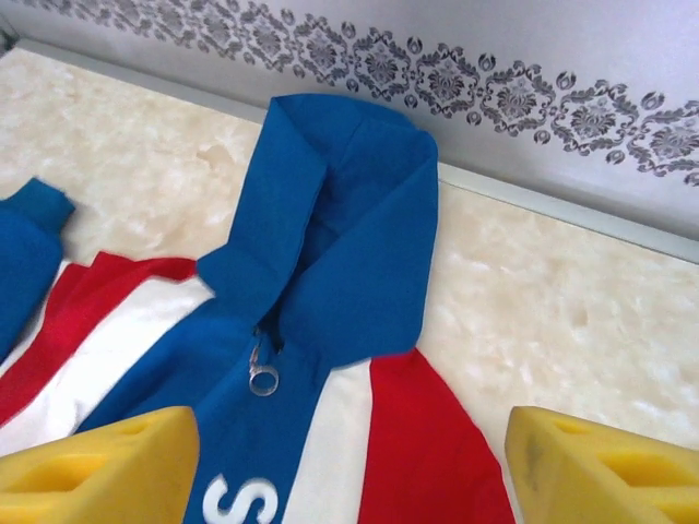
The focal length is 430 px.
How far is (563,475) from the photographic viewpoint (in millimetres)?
71

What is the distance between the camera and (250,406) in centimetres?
29.8

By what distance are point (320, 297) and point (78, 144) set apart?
355mm

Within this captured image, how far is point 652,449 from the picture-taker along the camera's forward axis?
7.1cm

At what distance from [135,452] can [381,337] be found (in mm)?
246

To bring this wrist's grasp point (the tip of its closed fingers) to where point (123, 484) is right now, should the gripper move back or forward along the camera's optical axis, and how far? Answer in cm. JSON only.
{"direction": "back", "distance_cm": 2.8}

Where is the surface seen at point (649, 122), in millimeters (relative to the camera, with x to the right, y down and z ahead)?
(220, -106, 311)

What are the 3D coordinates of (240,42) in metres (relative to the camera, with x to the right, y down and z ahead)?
(-0.109, -0.226, 0.428)

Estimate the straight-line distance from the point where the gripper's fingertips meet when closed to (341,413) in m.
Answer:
0.206

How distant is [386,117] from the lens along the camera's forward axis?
15.36 inches

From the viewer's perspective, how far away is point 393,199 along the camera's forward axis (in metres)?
0.338

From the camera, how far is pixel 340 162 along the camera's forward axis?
0.373 metres

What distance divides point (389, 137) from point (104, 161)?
0.309 meters

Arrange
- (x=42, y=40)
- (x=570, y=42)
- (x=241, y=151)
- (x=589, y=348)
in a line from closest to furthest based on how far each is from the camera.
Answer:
(x=570, y=42), (x=589, y=348), (x=241, y=151), (x=42, y=40)

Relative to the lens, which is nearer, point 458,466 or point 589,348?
point 458,466

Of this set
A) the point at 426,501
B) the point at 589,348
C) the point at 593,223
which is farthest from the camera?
the point at 593,223

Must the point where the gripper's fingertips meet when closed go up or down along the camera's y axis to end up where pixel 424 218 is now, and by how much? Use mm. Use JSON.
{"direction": "up", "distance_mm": 74}

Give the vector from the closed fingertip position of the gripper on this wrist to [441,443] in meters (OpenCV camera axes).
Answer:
(0.058, 0.078, 0.180)

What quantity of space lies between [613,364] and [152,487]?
33.5 centimetres

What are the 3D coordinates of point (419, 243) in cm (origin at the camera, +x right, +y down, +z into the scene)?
(5.5, -1.8, 33.7)

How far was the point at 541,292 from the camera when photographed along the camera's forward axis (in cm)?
34.5

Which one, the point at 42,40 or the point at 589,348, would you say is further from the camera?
the point at 42,40

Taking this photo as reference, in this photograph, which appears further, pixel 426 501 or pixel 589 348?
pixel 589 348

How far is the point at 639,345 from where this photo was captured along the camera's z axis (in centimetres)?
31.9

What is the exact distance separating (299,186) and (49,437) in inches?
9.96

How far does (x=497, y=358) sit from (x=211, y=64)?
0.424m

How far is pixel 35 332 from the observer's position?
35.4 centimetres
